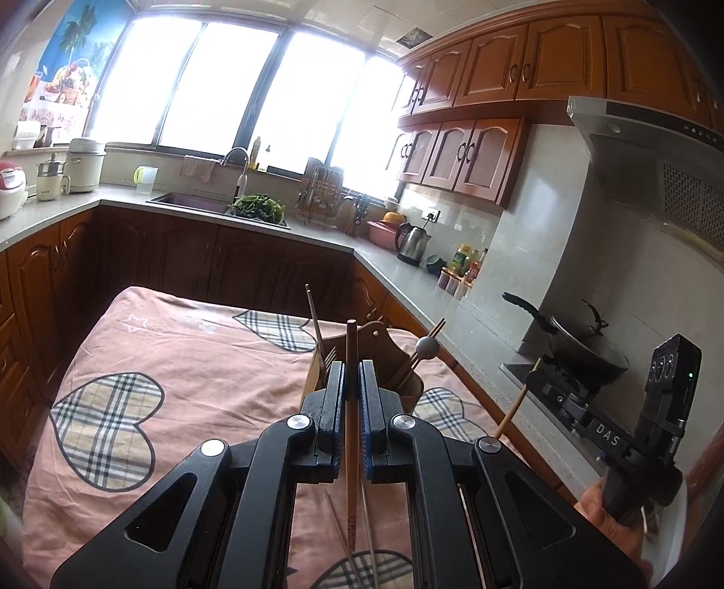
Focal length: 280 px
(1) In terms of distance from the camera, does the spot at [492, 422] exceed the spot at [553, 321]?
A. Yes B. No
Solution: B. No
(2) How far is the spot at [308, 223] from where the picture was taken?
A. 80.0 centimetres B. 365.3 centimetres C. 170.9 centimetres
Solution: C. 170.9 centimetres
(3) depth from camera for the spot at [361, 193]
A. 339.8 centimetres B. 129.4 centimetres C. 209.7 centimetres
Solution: C. 209.7 centimetres
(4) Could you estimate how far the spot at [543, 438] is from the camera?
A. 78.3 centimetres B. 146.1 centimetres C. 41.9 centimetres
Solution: C. 41.9 centimetres
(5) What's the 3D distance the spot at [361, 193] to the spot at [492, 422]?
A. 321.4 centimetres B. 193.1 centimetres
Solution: B. 193.1 centimetres
